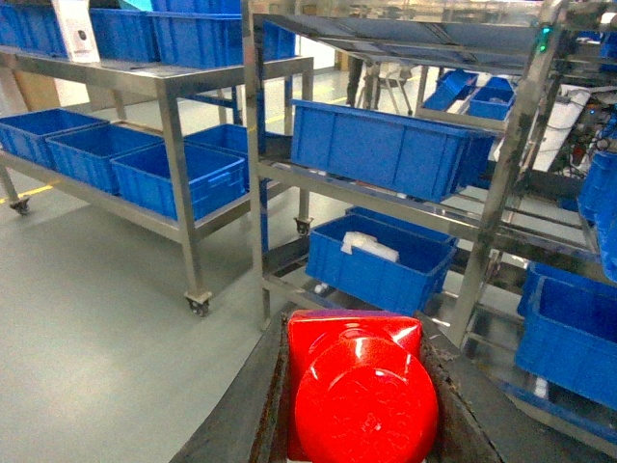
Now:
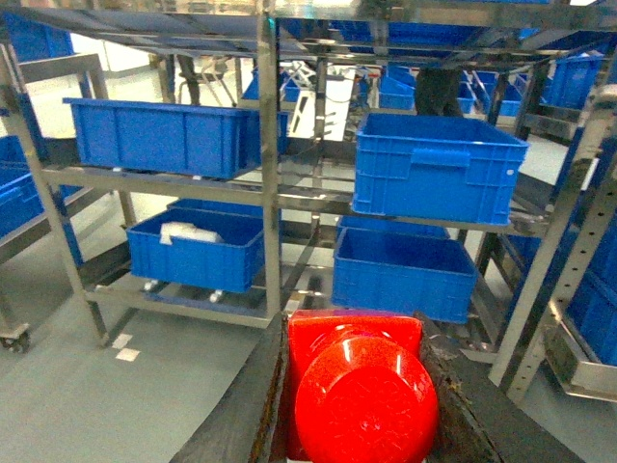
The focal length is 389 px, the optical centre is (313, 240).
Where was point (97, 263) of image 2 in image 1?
[277, 254]
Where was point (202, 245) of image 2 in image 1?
[382, 262]
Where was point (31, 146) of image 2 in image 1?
[255, 139]
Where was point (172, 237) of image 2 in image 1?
[353, 247]
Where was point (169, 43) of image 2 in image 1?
[391, 51]
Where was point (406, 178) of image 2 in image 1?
out of view
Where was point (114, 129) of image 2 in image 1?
[330, 134]
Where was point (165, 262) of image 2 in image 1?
[339, 269]
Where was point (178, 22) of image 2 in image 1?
[424, 31]
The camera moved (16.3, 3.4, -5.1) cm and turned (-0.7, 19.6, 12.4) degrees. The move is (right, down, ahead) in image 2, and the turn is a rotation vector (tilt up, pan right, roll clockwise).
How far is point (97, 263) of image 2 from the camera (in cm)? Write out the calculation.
Same point in image 1: (277, 254)
Lens distortion: small
Corrected for the turn = (277, 254) rotated by (0.7, -19.6, -12.4) degrees = (138, 274)
Shift in x = 138 - 97 = 41 px
Pixels from centre = 138 - 313 = -175 px
Depth = (focal length × move right - pixels from centre × move ahead) / shift = (389 × 16.3 - (-175) × (-5.1)) / 41 = (6340.7 - 892.5) / 41 = 5448.2 / 41 = 132.9 cm
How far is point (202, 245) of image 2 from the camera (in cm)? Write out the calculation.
Same point in image 1: (382, 262)
Lens distortion: small
Corrected for the turn = (382, 262) rotated by (0.7, -19.6, -12.4) degrees = (251, 256)
Shift in x = 251 - 202 = 49 px
Pixels from centre = 251 - 313 = -62 px
Depth = (focal length × move right - pixels from centre × move ahead) / shift = (389 × 16.3 - (-62) × (-5.1)) / 49 = (6340.7 - 316.2) / 49 = 6024.5 / 49 = 122.9 cm
